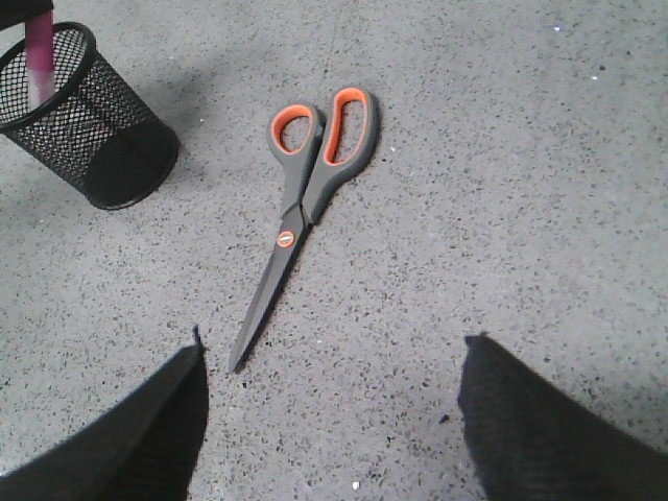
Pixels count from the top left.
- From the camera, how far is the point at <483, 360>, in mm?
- 100 millimeters
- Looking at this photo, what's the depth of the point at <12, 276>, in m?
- 0.379 meters
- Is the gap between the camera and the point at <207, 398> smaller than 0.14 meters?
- yes
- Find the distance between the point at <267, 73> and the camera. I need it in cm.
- 40.1 centimeters
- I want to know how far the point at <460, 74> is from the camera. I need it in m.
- 0.333 meters
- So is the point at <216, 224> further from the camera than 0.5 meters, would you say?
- no
